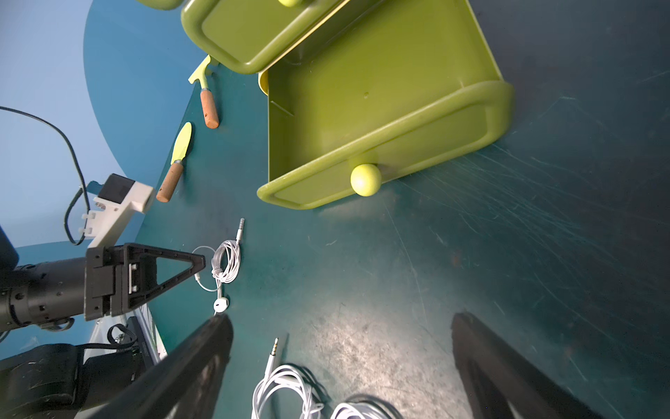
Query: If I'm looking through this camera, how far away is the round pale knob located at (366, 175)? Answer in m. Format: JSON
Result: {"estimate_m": 0.173}
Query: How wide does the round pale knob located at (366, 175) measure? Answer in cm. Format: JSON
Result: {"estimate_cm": 2.3}
